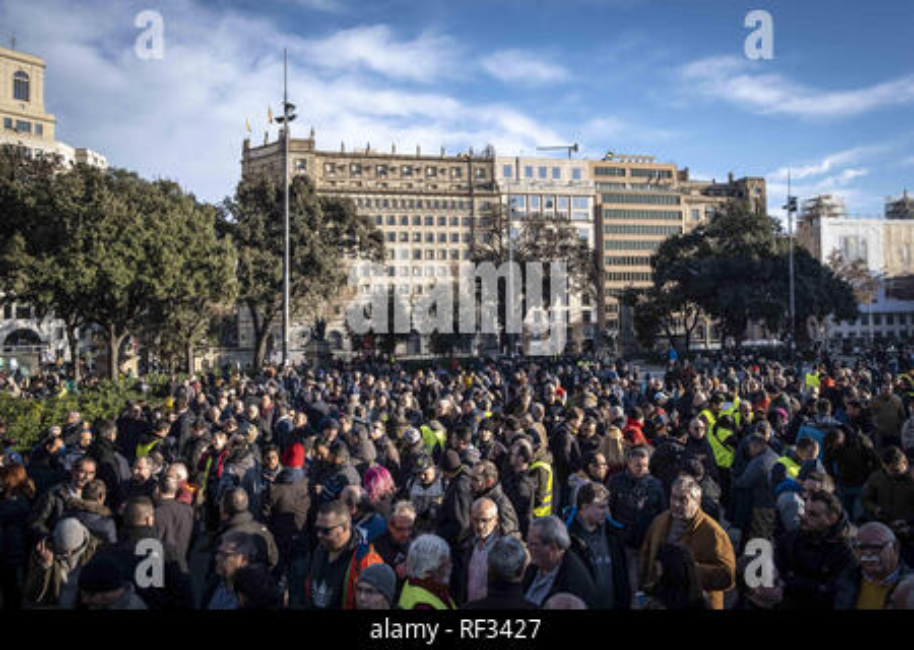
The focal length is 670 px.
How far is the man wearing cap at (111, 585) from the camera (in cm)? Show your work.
Opposite edges: (76, 605), (146, 605)
Actual span ≈ 36.1 cm
Span in the image = 146 - 76 = 70 px
Depth = focal length * actual span / span in the image = 670 * 36.1 / 70 = 345.5 cm
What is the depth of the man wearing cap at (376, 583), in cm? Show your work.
Opposite edges: (376, 562), (376, 609)
Actual span ≈ 24.3 cm
Span in the image = 609 - 562 = 47 px
Depth = focal length * actual span / span in the image = 670 * 24.3 / 47 = 346.4 cm
